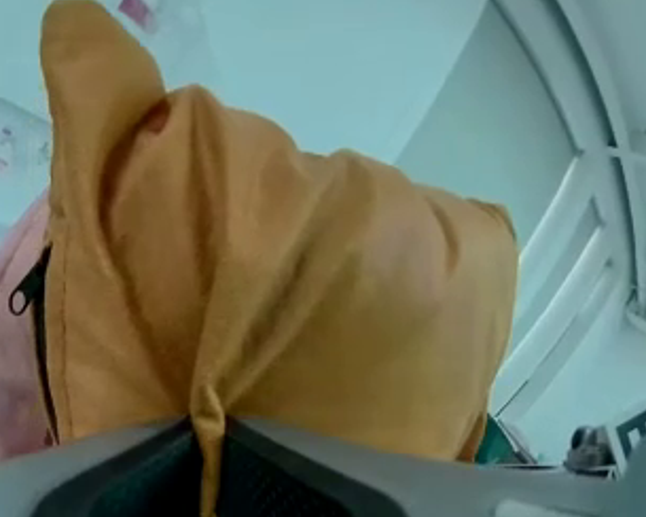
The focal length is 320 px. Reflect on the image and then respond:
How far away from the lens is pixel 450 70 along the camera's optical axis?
4.658ft

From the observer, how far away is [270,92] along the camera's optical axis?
110.4 centimetres

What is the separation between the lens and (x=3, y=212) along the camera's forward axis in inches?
21.67

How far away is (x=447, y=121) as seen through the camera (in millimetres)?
1647

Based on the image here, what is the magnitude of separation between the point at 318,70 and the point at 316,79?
34mm

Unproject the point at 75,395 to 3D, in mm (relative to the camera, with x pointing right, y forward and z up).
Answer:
(-87, 87, -52)

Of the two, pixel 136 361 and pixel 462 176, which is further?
pixel 462 176

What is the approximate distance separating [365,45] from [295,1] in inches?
12.87

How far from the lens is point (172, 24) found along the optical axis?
778mm

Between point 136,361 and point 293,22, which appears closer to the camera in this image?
point 136,361

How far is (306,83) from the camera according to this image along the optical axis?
1.154 m

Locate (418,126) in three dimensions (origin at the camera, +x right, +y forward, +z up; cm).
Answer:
(48.6, 156.8, 63.2)

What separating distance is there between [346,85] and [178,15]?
2.240 ft

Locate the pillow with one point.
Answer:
(250, 278)

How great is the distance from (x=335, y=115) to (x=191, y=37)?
0.618m

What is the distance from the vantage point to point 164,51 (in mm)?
833

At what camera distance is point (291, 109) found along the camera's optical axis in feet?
3.817

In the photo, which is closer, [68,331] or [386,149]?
[68,331]
